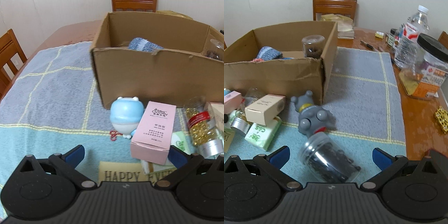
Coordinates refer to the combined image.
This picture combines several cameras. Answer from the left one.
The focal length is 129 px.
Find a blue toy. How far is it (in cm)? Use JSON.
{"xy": [126, 117], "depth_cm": 15.4}
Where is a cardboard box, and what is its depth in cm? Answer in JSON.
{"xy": [170, 77], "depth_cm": 14.2}
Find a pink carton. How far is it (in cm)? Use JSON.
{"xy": [154, 131], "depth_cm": 13.1}
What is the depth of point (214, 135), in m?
0.137
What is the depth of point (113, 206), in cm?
4.4
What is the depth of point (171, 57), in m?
0.116
